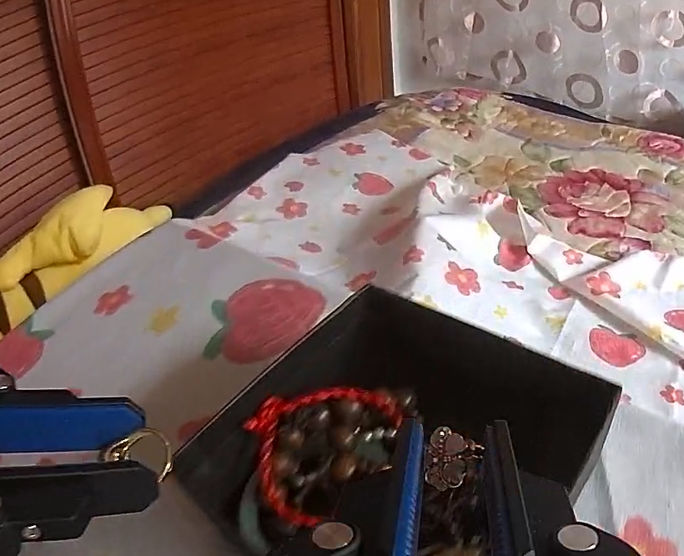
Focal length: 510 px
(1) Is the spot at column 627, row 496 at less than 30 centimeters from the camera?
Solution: yep
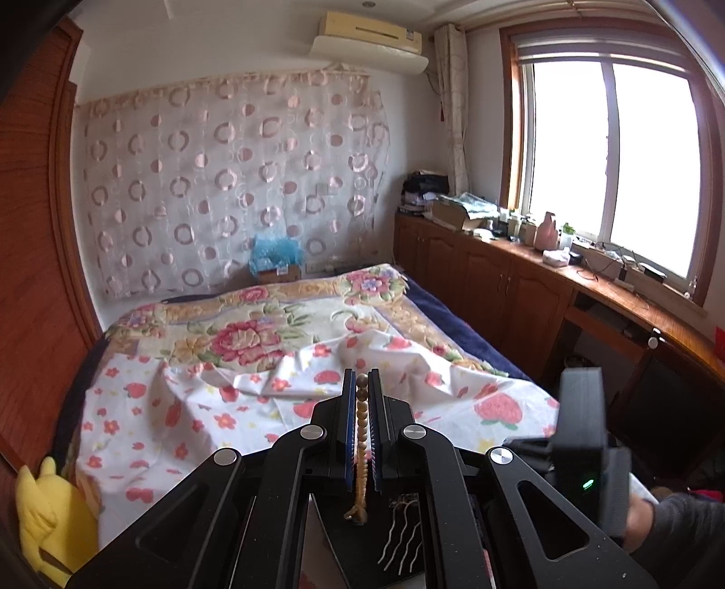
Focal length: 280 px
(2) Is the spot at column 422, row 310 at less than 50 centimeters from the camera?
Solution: nope
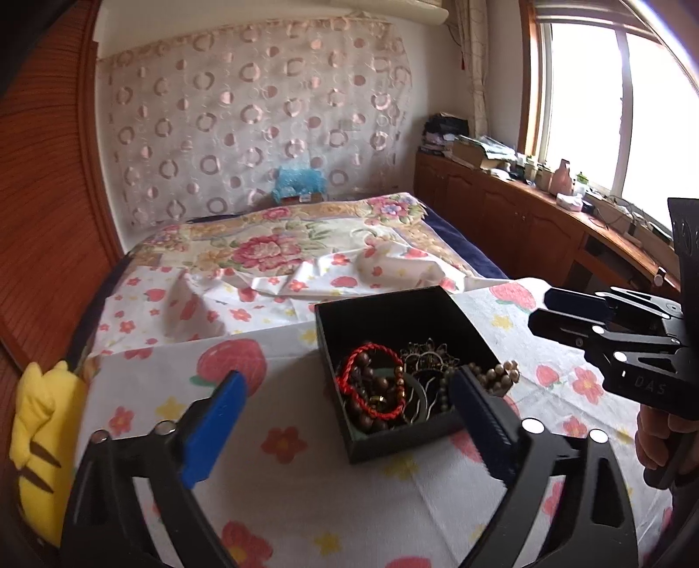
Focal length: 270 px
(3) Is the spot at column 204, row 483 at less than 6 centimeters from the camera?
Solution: nope
